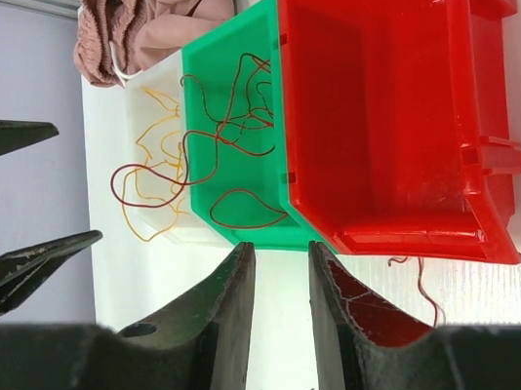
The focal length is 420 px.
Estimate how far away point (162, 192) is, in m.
0.451
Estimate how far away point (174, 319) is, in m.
0.079
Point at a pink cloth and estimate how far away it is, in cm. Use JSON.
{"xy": [155, 5], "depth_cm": 47.0}
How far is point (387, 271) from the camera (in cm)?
31.4
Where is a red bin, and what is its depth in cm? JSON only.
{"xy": [408, 160], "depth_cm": 29.4}
